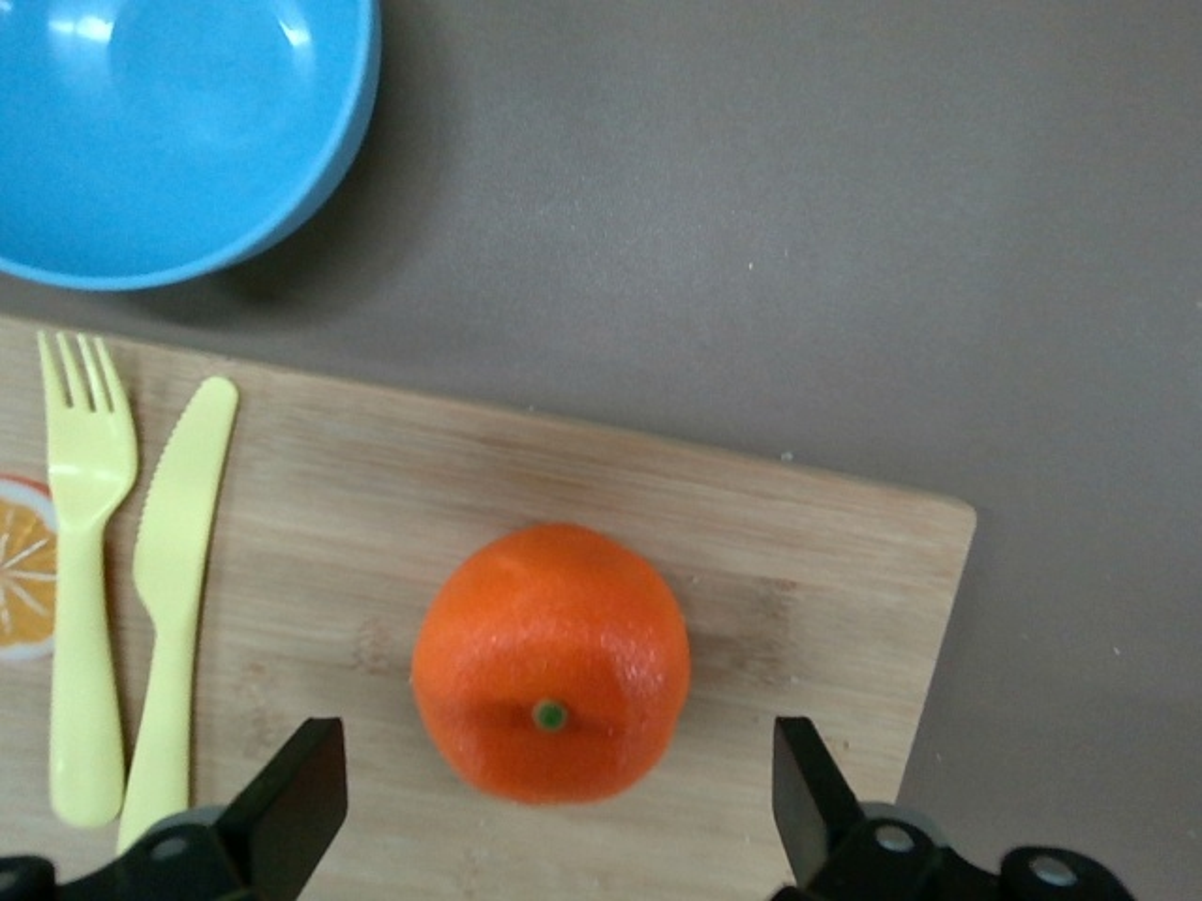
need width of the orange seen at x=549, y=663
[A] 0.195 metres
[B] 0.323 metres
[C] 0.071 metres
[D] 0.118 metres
C
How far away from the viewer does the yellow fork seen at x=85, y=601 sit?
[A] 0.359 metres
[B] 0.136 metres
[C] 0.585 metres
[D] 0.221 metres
D
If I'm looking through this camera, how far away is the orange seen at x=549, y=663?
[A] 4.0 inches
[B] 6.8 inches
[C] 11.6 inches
B
